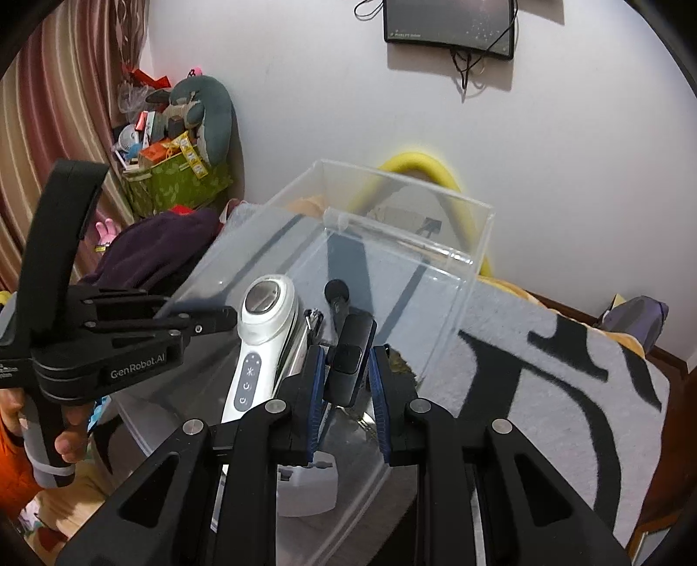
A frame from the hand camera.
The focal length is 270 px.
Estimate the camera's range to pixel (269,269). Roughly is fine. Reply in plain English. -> From the viewpoint of this photo, pixel (269,269) is 241 mm away.
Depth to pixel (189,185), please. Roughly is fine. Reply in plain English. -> Seen from the camera, pixel (189,185) lies at a depth of 1061 mm.
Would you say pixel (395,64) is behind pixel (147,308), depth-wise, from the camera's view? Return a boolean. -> True
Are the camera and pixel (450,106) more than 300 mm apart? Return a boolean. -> True
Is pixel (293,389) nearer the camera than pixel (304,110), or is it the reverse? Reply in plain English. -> Depth-wise, of pixel (293,389) and pixel (304,110), the nearer is pixel (293,389).
